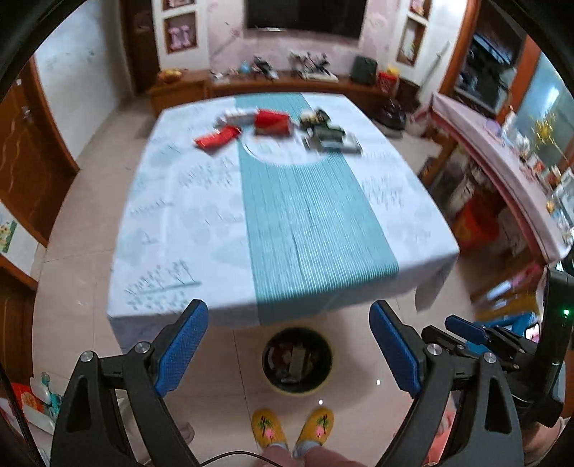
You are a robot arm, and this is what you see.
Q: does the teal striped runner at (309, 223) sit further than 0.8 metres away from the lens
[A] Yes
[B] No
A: [B]
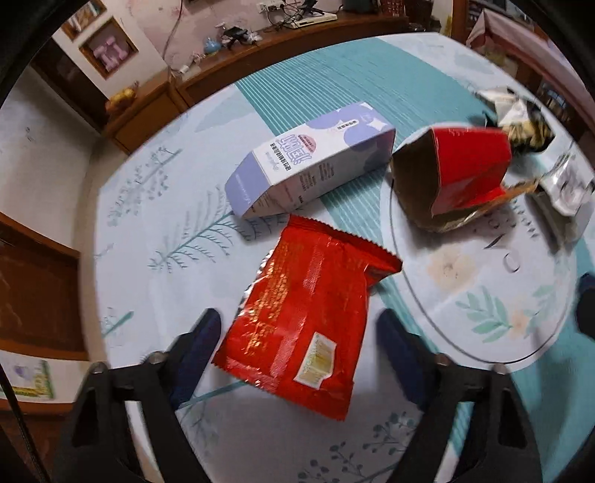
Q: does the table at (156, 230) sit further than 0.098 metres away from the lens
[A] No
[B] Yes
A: [B]
